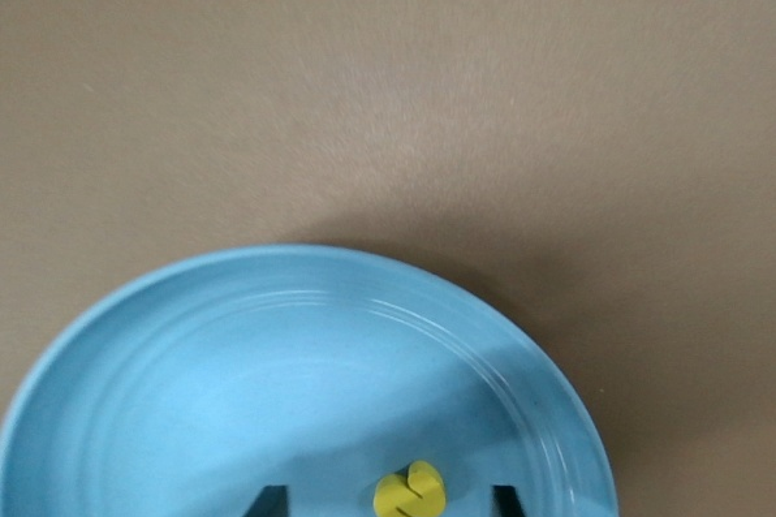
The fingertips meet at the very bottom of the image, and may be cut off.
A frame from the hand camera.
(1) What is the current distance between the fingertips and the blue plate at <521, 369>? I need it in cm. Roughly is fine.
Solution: It's 6 cm.
